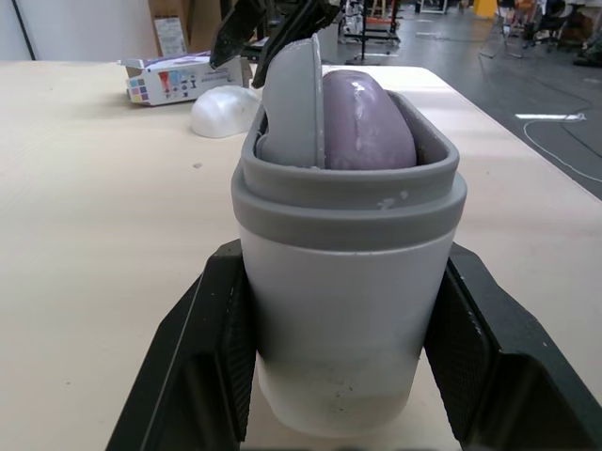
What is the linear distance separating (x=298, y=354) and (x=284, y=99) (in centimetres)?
5.0

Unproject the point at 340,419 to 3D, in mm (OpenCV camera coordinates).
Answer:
(8, 42, 80)

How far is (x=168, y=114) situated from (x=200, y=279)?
1.064ft

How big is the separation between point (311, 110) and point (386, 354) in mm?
49

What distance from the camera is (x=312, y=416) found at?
81 millimetres

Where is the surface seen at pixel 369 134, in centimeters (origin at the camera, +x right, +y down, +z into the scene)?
(1.2, -1.7, 6.8)

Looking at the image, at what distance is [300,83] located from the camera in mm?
67

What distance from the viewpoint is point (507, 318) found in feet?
0.20

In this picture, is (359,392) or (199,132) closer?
(359,392)

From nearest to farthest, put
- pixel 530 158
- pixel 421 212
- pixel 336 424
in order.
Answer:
pixel 421 212
pixel 336 424
pixel 530 158

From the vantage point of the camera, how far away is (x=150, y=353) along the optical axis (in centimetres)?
6.1

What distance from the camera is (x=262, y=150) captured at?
0.07 metres

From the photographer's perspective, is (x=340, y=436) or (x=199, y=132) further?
(x=199, y=132)

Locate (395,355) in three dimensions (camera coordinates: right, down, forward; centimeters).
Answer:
(1.8, 2.6, 7.3)

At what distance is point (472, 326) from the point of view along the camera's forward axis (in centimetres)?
6.3

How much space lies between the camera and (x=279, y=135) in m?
0.07

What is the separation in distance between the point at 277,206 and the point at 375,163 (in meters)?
0.02

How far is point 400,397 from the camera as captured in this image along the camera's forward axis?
0.08m

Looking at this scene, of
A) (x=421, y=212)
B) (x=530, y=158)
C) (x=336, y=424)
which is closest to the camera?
(x=421, y=212)

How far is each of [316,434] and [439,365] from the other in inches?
1.29

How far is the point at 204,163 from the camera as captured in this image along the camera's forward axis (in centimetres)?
25.6

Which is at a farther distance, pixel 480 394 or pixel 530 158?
pixel 530 158

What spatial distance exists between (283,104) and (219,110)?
9.87 inches
